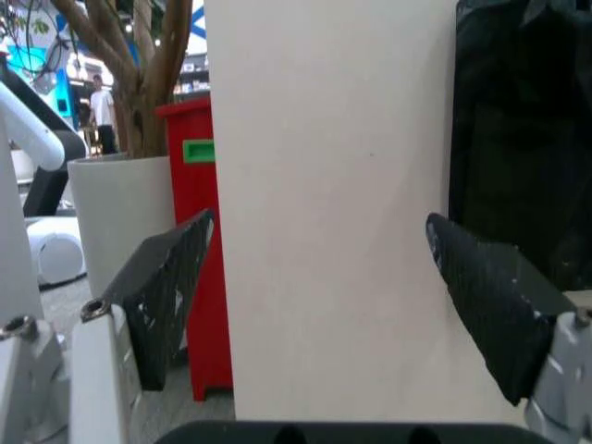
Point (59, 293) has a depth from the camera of 144.7 centimetres.
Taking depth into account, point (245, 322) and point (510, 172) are 48.5 centimetres apart.
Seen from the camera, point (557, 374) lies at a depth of 7.4 centimetres.
